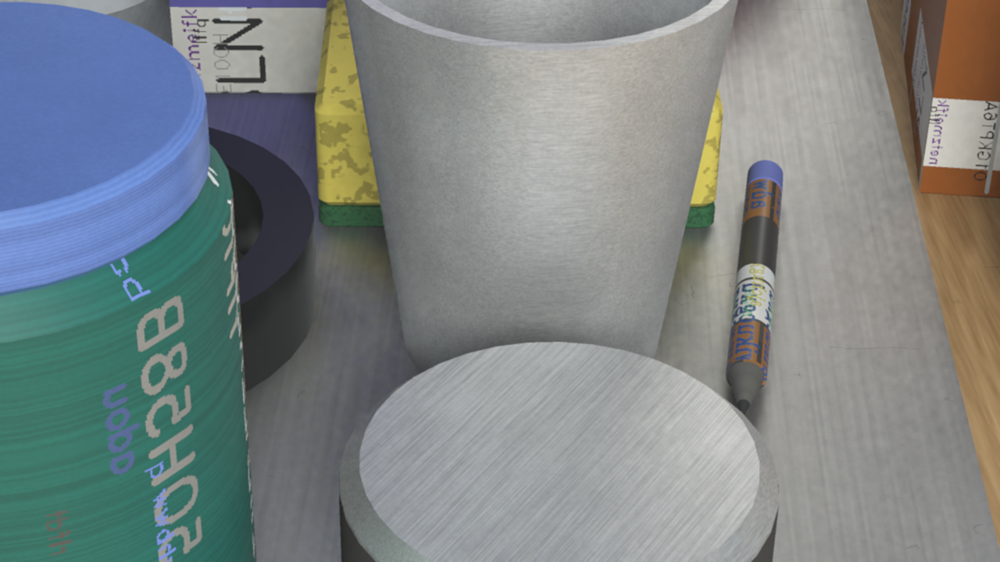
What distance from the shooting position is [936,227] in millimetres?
546

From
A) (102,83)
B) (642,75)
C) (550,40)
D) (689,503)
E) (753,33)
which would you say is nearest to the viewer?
(102,83)

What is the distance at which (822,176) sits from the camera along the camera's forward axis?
1.850 feet

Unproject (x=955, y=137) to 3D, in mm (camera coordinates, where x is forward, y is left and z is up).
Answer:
(549, -119, 37)

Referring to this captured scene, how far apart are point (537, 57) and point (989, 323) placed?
0.158 metres

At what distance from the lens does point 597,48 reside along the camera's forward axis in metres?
0.411

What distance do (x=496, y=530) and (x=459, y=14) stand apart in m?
0.148

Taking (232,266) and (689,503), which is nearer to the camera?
(232,266)

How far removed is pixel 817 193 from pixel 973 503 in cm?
12.9

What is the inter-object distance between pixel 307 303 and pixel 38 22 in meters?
0.141

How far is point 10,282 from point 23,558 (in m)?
0.052

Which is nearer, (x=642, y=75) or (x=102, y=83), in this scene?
(x=102, y=83)

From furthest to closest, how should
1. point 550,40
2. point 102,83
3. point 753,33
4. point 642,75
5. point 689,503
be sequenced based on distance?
point 753,33 → point 550,40 → point 642,75 → point 689,503 → point 102,83

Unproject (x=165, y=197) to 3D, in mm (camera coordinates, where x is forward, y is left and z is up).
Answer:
(334, 53, 13)

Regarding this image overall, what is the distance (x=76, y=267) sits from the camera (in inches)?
12.80

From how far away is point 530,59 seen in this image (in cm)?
41.1

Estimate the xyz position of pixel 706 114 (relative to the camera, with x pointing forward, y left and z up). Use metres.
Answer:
(0.448, -0.044, 0.036)

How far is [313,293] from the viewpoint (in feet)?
1.642

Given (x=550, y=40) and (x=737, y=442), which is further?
(x=550, y=40)

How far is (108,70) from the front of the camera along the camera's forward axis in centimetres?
35.4

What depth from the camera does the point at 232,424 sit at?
37.0 centimetres

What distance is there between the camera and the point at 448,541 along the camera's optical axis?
1.259ft

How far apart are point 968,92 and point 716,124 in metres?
0.070
